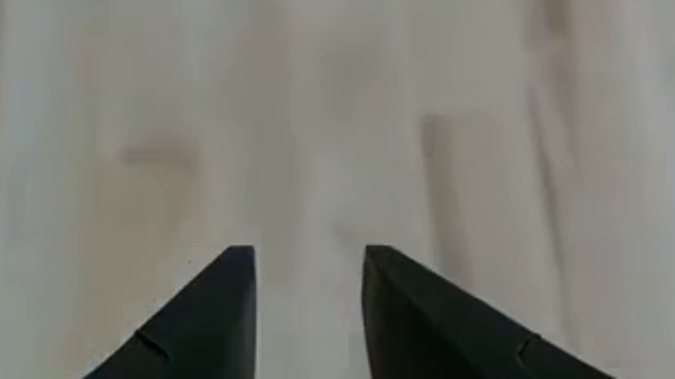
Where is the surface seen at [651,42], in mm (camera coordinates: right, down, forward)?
(126, -60, 302)

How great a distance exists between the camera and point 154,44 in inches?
11.69

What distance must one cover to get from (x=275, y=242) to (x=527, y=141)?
0.106 metres

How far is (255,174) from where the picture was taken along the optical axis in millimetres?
282

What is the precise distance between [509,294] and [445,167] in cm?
5.3

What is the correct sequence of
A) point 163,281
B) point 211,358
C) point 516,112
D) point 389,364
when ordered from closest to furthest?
point 211,358, point 389,364, point 163,281, point 516,112

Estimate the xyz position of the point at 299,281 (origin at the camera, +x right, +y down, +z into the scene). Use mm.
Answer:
(-15, 34, 270)

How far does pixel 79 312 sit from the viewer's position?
26.4cm

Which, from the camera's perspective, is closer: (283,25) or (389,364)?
(389,364)

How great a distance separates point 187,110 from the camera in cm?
28.9

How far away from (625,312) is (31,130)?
0.240 meters

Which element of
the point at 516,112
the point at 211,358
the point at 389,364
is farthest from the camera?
the point at 516,112

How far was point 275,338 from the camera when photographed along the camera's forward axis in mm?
264

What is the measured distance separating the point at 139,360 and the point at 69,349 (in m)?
0.213

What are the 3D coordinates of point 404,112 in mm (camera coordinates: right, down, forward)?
(26, -31, 291)

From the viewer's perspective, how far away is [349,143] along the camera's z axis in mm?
286

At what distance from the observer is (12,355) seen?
259 millimetres

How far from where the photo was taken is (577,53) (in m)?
0.299

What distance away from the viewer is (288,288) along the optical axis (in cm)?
26.9

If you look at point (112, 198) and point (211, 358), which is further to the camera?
point (112, 198)

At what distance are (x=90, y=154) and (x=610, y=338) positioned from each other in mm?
208

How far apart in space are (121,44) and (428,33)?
13.0cm
